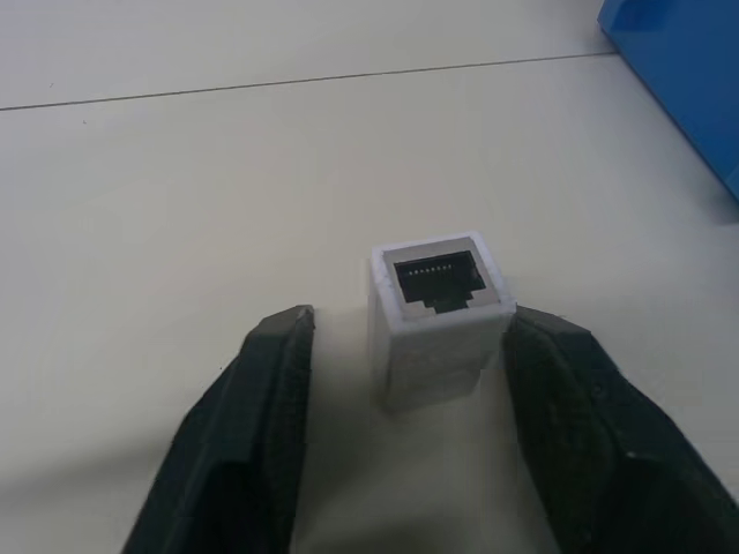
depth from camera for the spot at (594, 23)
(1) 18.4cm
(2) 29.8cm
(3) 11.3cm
1
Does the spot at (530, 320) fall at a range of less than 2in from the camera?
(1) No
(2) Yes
1
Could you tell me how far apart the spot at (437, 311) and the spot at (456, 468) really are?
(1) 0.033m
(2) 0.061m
1
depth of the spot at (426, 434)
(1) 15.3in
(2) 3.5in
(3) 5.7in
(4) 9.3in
2
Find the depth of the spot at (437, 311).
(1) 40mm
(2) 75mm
2
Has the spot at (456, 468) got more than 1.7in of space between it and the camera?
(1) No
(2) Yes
2
